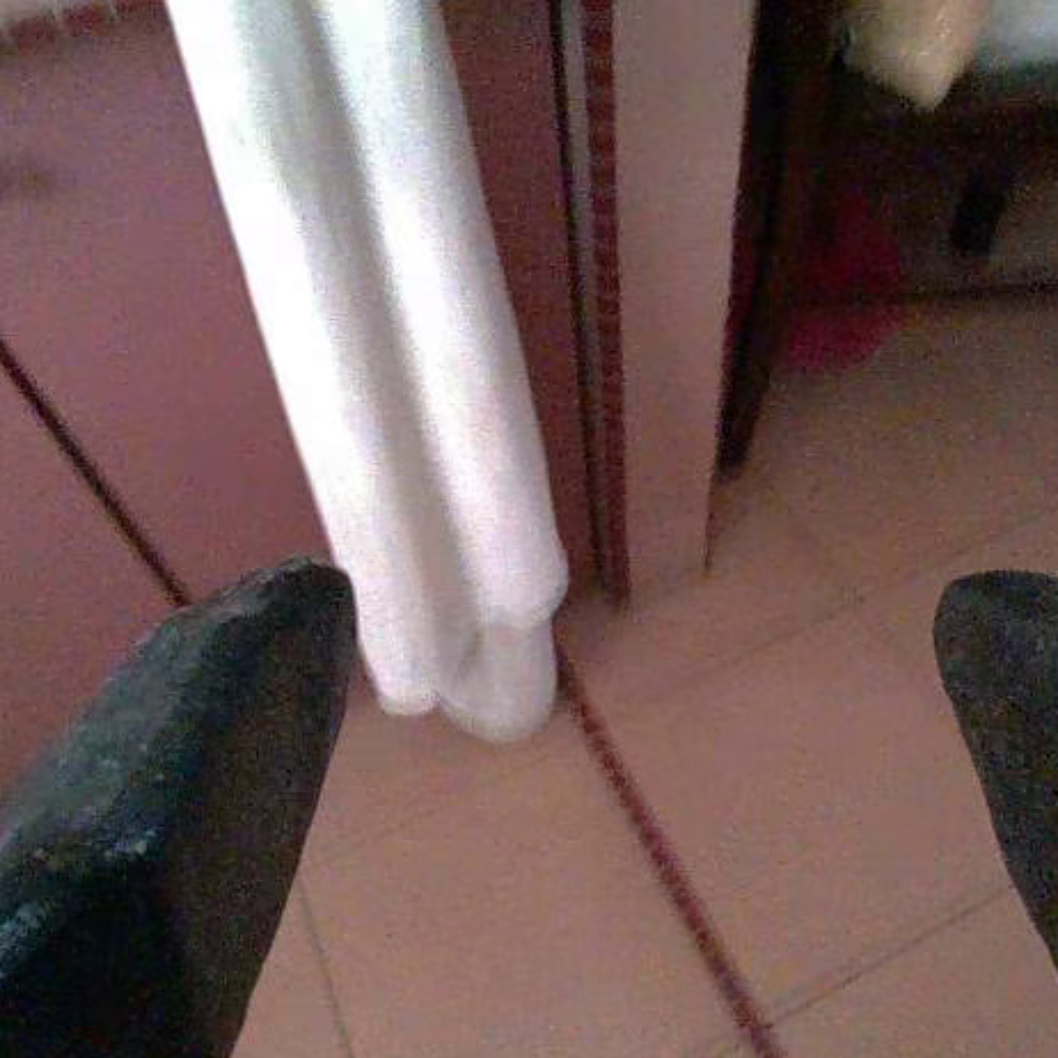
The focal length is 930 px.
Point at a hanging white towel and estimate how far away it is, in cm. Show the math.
Location: (374, 344)
Edge pixels: (277, 388), (513, 320)
Size in the image = √((513 − 277)² + (388 − 320)²) = 246 px
Real size ≈ 12.9 cm
Depth = focal length × real size / size in the image = 930 × 12.9 / 246 = 48.8 cm
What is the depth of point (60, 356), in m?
0.500
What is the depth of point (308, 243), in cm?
41.9
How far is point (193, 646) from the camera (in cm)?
7.3
